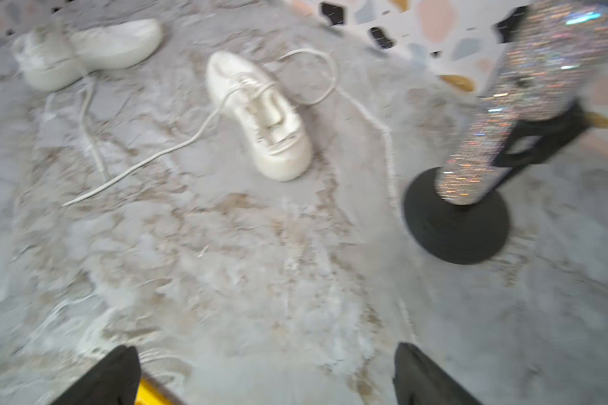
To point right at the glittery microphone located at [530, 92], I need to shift 0.139m right and 0.068m up.
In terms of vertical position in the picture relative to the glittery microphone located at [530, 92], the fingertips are further down.
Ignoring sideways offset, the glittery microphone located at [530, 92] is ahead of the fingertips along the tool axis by 0.095m.
